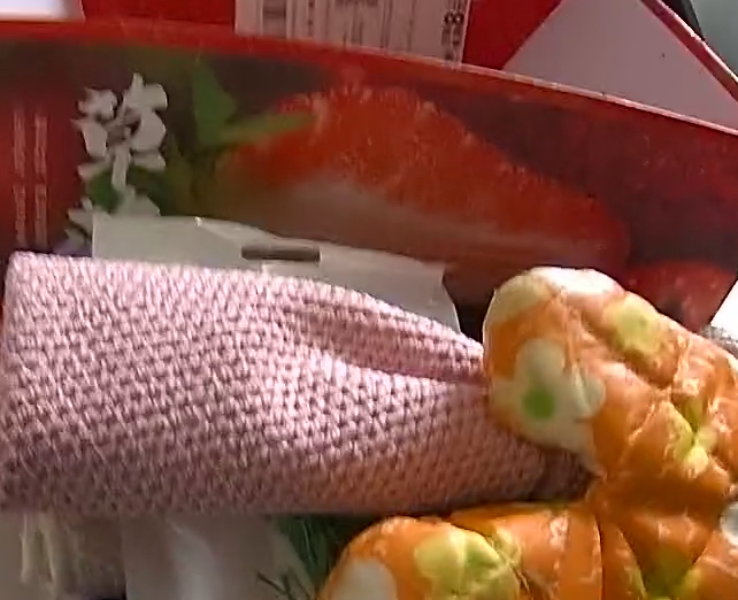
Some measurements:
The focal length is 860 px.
> At what distance from the camera does the spot at (154, 556) appear? Answer in centimeters. Answer in a sentence.
Looking through the camera, the spot at (154, 556) is about 18.0 cm away.
> How far would I have to move to get from the spot at (699, 525) to the spot at (375, 94) in a straight line? Answer in centimeters. Answer in a sentence.
A string stretched from the spot at (699, 525) to the spot at (375, 94) would measure 15.6 cm.
> Which of the spot at (375, 94) and the spot at (427, 390) is at the front, depth-wise? Answer in a sentence.
The spot at (375, 94) and the spot at (427, 390) differ in depth, and the closer of them is the spot at (427, 390).
